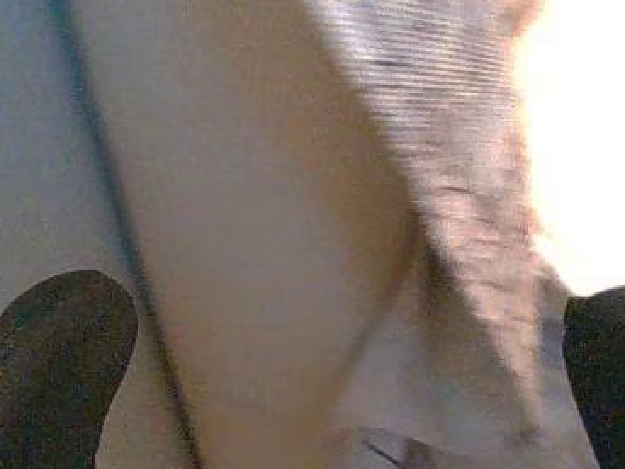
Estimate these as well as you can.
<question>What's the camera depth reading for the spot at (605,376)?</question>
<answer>9 centimeters.</answer>
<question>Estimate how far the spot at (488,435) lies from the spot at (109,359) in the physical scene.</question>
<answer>27 centimeters.</answer>
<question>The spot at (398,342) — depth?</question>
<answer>31 centimeters.</answer>
